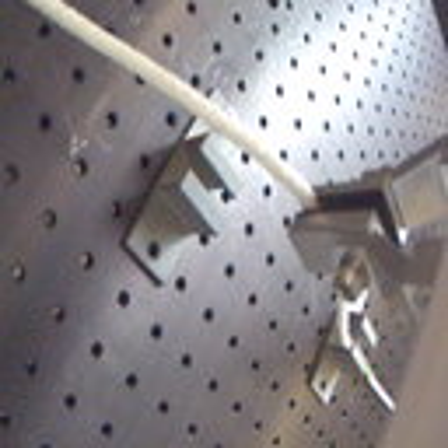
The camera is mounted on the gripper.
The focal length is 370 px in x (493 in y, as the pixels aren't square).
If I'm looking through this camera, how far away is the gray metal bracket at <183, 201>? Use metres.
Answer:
0.178 metres
